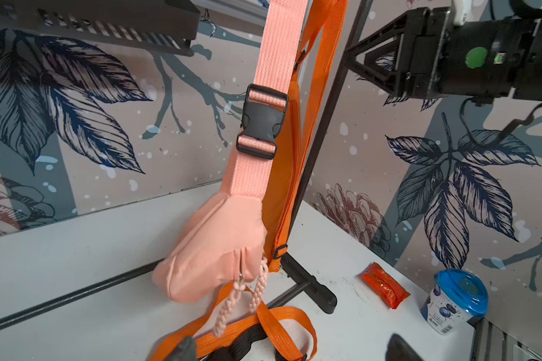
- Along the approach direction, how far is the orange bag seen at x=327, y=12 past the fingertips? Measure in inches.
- about 9.9in
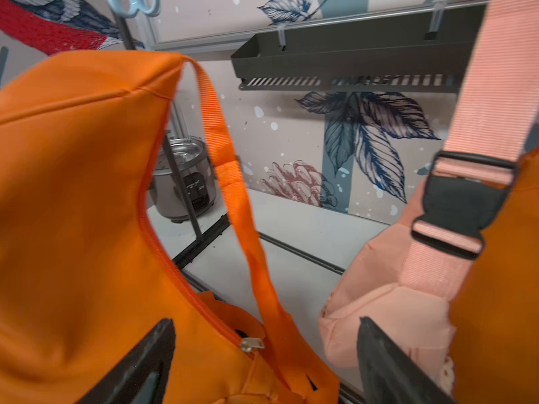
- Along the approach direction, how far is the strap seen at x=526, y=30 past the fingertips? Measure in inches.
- about 3.6in
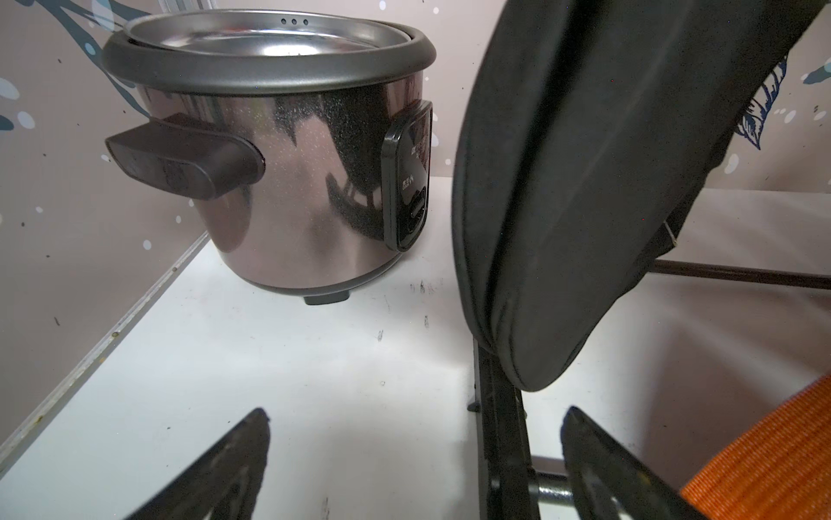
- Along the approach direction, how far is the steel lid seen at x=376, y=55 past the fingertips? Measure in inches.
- about 4.9in
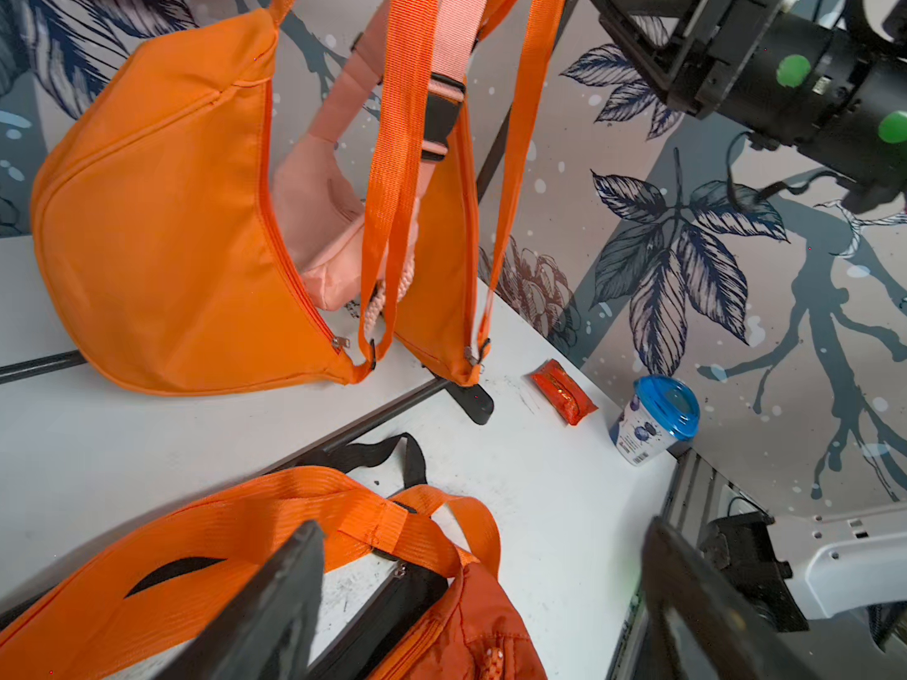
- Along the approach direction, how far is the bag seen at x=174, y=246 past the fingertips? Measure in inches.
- about 7.6in
